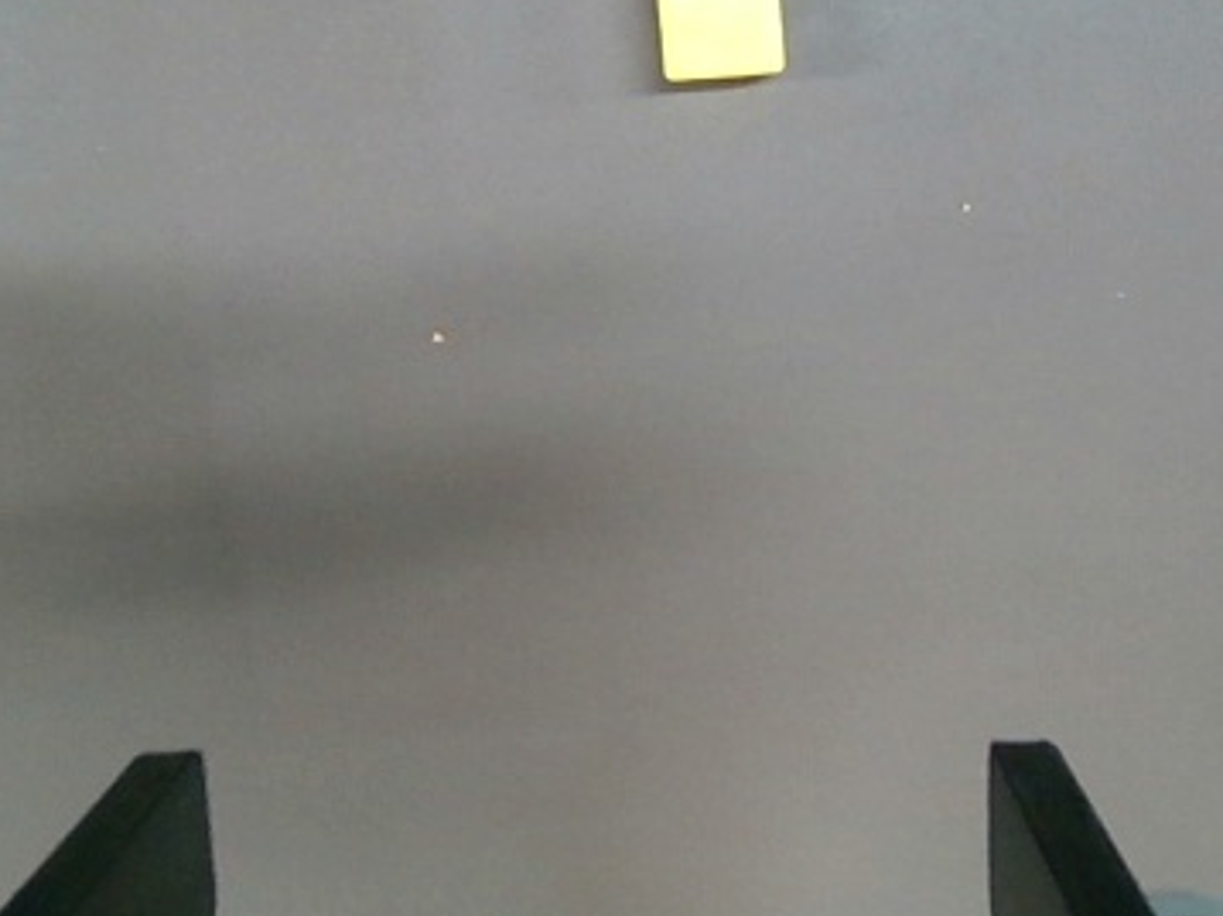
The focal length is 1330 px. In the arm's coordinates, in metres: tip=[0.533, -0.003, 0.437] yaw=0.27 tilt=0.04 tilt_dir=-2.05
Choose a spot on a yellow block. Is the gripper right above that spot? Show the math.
Yellow block: pixel (722, 25)
Where the gripper would land: (680, 279)
Error right in the picture ≈ 0.020 m
Error up in the picture ≈ 0.111 m
Picture right, in the arm's axes = (cos(yaw), sin(yaw)) = (cos(0.27), sin(0.27)) = (0.964, 0.267)
Picture up, in the arm's axes = (-sin(yaw), cos(yaw)) = (-0.267, 0.964)
Move = error right · picture right + error up · picture up = 0.020 · (0.964, 0.267) + 0.111 · (-0.267, 0.964) = (-0.010, 0.112) m
New position = tip + move = (0.533, -0.003) + (-0.010, 0.112) = (0.523, 0.109) m
Distance to move = √((-0.010)² + 0.112²) = 0.112 m
Lined up (within 0.02 m)? 0.112 ≥ 0.02, so no
